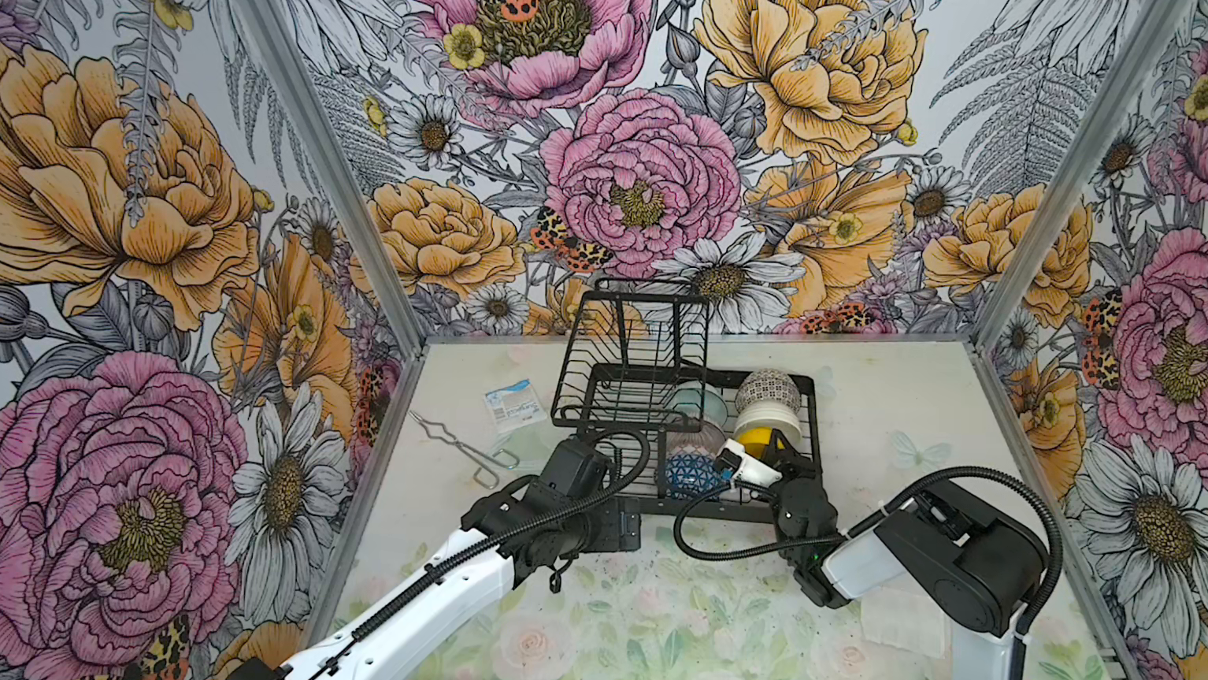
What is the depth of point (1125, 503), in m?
0.899
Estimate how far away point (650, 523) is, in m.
0.983
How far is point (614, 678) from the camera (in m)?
0.822
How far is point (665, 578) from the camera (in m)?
0.915
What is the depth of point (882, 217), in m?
1.067
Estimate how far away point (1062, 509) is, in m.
1.041
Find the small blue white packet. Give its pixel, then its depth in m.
(513, 406), 1.120 m
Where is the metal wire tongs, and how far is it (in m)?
(502, 456), 1.058 m
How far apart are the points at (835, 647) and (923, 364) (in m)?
0.620
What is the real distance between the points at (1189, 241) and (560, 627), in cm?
100.3
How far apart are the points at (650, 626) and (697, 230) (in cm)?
67.3
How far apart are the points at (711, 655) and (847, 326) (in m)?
0.739
